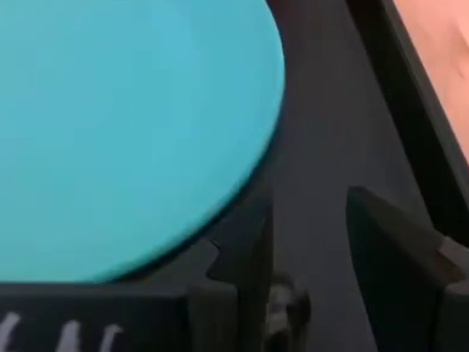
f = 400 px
<question>Is the plate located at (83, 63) inside 10 inches of the manipulator's finger tips?</question>
<answer>yes</answer>
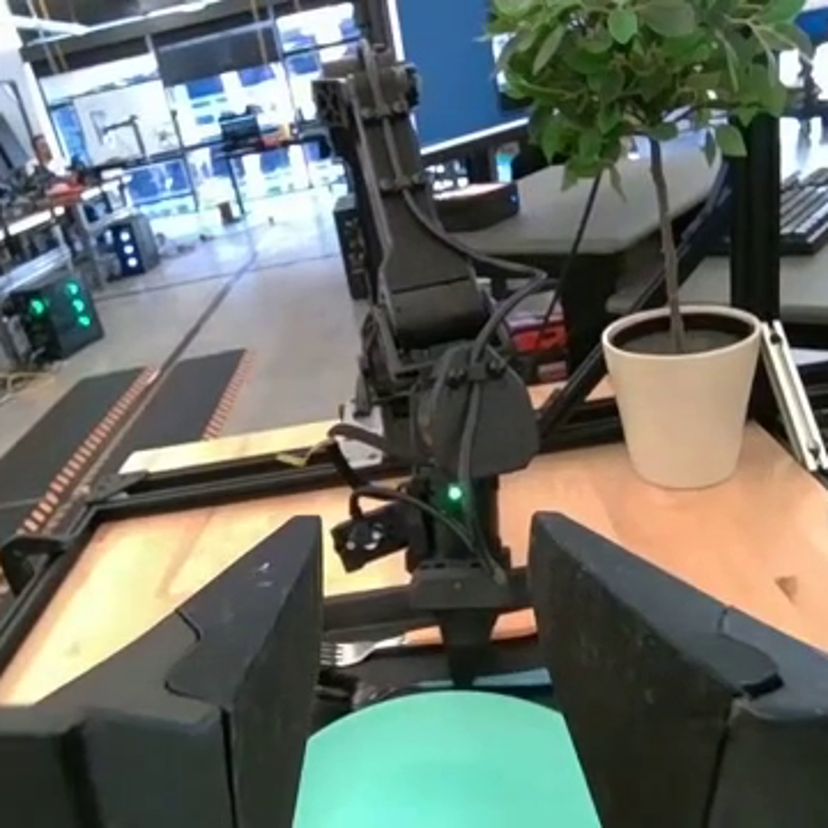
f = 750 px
<question>Is the plate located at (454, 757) inside 20 inches of the manipulator's finger tips?</question>
<answer>yes</answer>
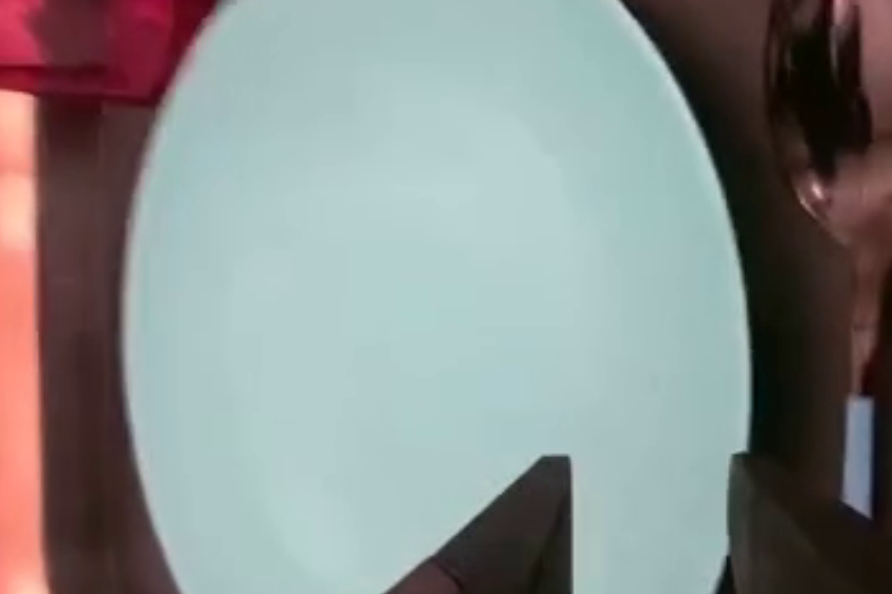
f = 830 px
<question>Is the plate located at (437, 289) inside 8 inches of the manipulator's finger tips?</question>
<answer>yes</answer>
